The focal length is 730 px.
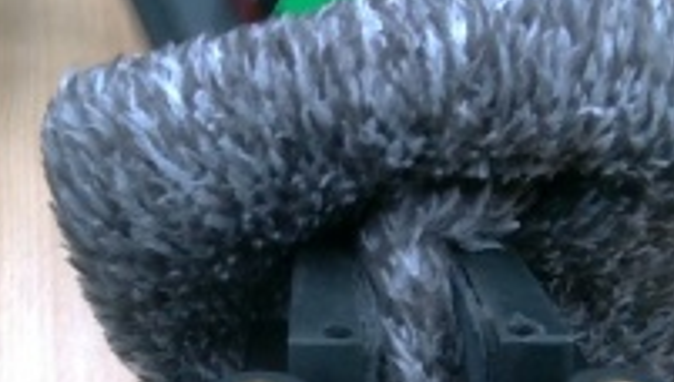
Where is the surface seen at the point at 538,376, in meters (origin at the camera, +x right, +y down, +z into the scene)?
(0.020, 0.018, 0.071)

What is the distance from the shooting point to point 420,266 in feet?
0.27

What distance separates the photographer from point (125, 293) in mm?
84

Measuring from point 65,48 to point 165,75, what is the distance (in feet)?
0.76

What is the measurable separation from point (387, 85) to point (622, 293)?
4.2 cm

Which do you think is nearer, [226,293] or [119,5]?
[226,293]

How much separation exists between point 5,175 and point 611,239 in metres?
0.21

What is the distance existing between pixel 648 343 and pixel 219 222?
59mm

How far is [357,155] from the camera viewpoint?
0.08m

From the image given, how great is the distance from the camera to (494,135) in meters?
0.08

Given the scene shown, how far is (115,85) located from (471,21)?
1.58 inches

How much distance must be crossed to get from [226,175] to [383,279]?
0.070ft

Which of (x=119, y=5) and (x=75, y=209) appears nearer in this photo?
(x=75, y=209)

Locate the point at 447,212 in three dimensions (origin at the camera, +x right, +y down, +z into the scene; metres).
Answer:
(0.013, 0.003, 0.086)

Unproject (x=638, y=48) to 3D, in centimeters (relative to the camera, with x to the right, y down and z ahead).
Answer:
(3.4, -1.6, 8.3)

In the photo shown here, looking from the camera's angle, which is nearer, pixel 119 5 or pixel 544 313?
pixel 544 313

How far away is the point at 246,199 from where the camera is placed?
8.1 centimetres

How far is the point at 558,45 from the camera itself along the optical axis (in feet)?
0.27

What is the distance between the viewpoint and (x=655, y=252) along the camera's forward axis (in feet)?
0.30

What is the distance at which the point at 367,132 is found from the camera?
8.1 centimetres

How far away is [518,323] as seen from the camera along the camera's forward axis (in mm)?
74
